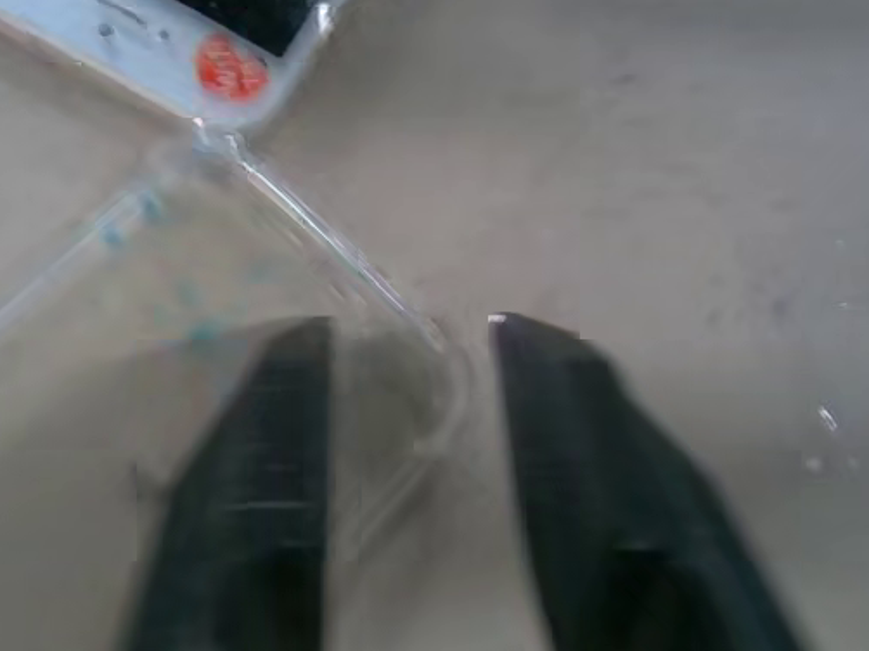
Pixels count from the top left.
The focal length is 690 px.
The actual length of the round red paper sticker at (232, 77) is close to 12 mm.
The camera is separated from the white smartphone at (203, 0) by 109 mm.
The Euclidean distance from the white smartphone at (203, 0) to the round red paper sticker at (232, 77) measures 14 mm.
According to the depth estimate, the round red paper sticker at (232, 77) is 108 mm from the camera.
